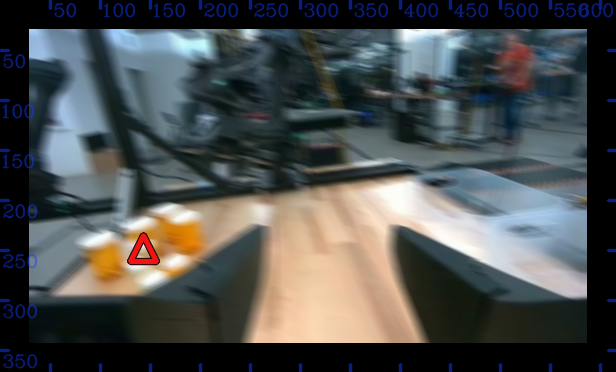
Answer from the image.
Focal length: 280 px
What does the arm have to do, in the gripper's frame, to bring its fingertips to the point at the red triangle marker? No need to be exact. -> 10 inches left, 7 inches down and 10 inches forward
